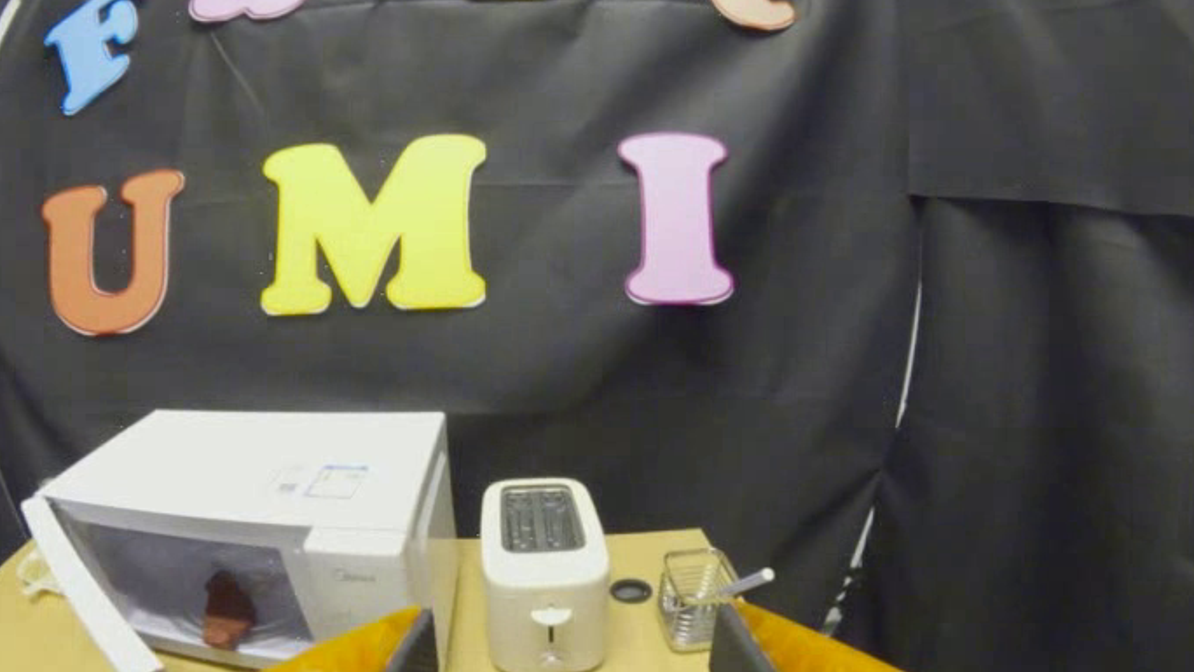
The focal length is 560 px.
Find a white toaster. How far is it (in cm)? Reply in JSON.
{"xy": [542, 540], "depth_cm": 59.3}
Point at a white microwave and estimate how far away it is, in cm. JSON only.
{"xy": [271, 510], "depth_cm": 44.5}
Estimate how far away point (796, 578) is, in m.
1.026
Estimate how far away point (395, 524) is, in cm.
44.1
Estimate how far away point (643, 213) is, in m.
0.815
